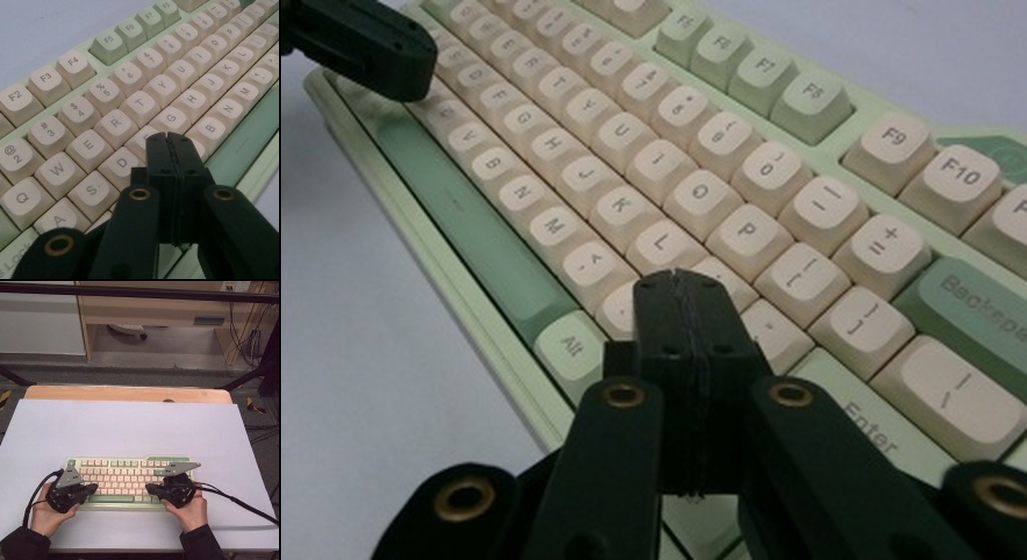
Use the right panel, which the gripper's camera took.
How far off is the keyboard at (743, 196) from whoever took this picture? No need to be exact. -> Roughly 15 cm from the viewpoint.
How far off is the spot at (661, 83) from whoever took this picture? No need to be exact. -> Roughly 17 cm from the viewpoint.
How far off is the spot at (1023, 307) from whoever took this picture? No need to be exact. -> Roughly 11 cm from the viewpoint.
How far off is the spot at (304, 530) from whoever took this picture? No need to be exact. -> Roughly 14 cm from the viewpoint.
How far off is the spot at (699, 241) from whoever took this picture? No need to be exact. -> Roughly 15 cm from the viewpoint.
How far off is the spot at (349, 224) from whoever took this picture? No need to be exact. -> Roughly 20 cm from the viewpoint.
